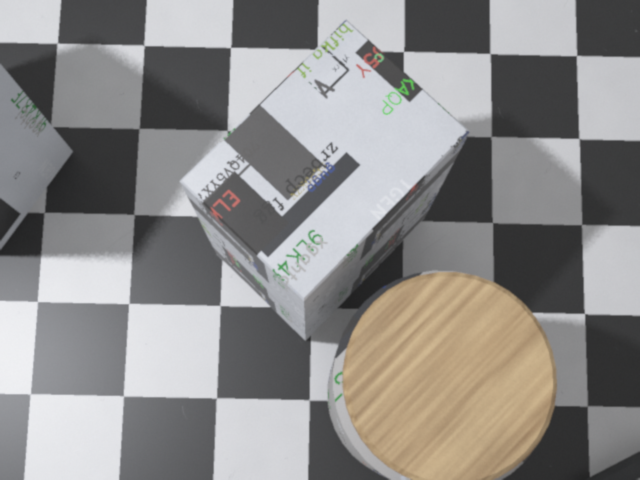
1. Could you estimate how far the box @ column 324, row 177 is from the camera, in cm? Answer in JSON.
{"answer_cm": 38.0}
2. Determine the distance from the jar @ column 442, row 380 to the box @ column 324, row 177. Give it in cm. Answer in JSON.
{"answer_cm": 8.9}
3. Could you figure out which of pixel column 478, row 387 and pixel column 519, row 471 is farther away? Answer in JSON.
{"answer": "pixel column 519, row 471"}
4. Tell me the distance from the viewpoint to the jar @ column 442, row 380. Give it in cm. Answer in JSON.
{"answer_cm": 37.5}
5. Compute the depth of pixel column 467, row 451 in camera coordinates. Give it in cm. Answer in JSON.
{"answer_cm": 37.0}
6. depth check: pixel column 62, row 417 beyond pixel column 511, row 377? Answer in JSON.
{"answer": true}
